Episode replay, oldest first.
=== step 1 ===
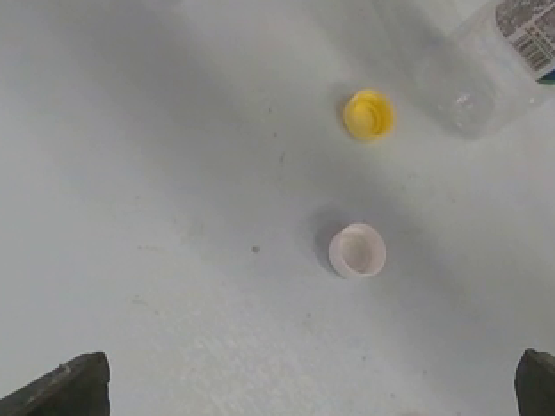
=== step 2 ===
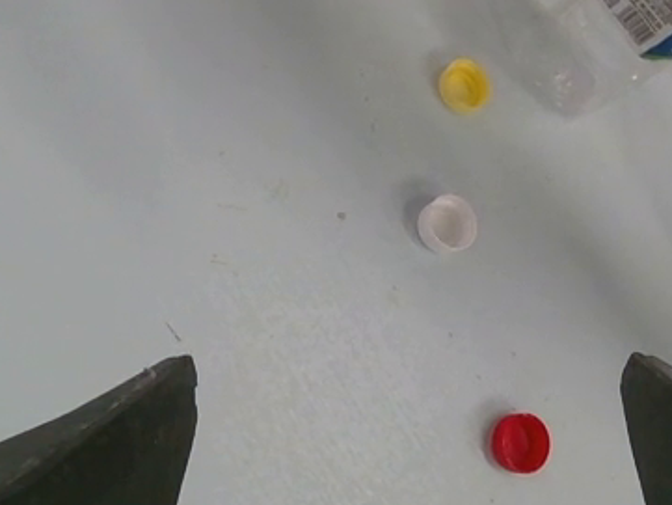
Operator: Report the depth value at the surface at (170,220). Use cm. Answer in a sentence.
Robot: Its depth is about 34.9 cm.
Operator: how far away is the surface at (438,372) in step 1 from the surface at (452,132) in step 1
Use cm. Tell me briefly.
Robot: Just about 16.3 cm.
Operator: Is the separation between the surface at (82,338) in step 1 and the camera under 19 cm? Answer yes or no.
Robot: no
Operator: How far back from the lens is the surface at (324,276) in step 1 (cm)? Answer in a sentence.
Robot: I'd estimate 39.4 cm.
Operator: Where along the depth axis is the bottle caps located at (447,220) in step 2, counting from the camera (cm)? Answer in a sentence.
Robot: It's roughly 40.3 cm from the lens.
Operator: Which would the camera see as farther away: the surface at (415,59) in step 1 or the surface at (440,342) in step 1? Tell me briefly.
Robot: Looks like the surface at (415,59) in step 1.
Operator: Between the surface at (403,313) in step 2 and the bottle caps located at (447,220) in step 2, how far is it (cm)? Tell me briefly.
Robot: Roughly 6.0 cm in a straight line.
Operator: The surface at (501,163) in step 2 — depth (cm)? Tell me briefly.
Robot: 43.5 cm.
